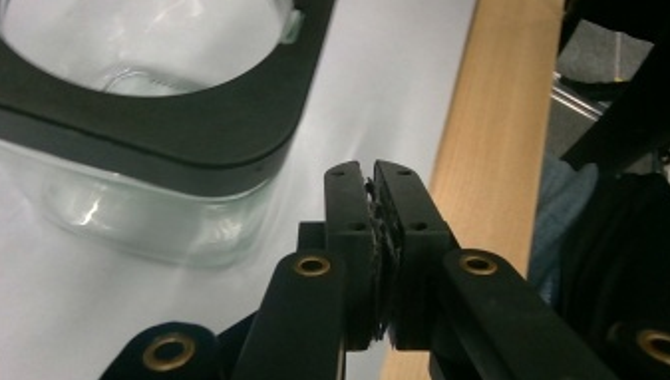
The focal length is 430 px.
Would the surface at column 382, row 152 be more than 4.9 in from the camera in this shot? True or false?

True.

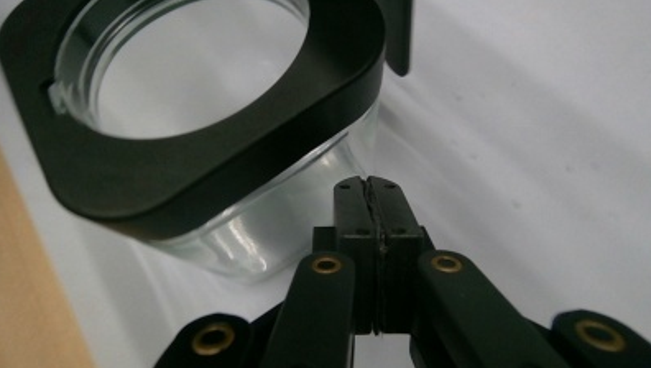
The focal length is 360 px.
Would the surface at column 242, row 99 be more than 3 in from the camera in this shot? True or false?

True.

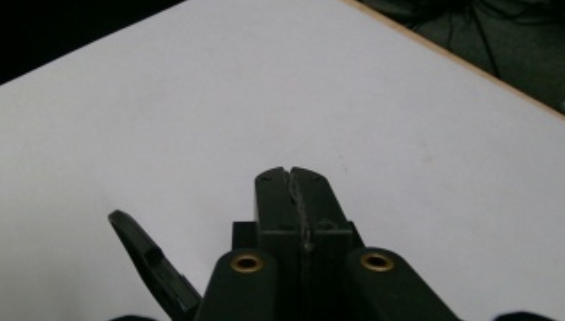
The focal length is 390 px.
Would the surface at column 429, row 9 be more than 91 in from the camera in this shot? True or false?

False.

